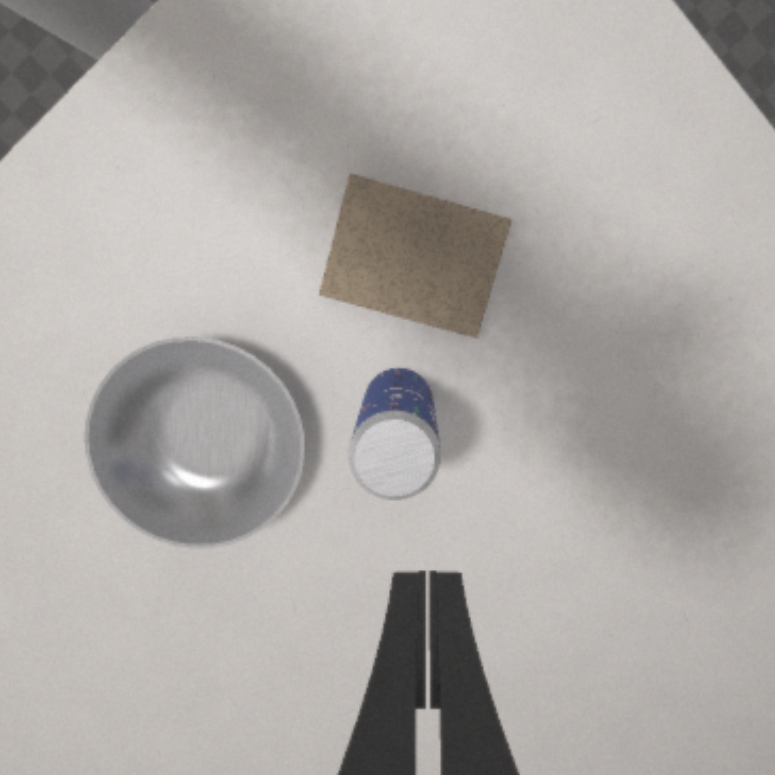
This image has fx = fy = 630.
What's the straight-line gap from fingertip to the can? Roughly is fine.
Answer:
9 inches
What's the straight-line gap from fingertip to the box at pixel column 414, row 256? Roughly is fine.
Answer:
13 inches
What's the straight-line gap from fingertip to the bowl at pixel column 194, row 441? Roughly is fine.
Answer:
16 inches
What's the straight-line gap from fingertip to the spot at pixel column 588, row 267? Roughly is fine.
Answer:
15 inches
What's the straight-line gap from fingertip to the spot at pixel column 145, row 196? Roughly is fine.
Answer:
17 inches
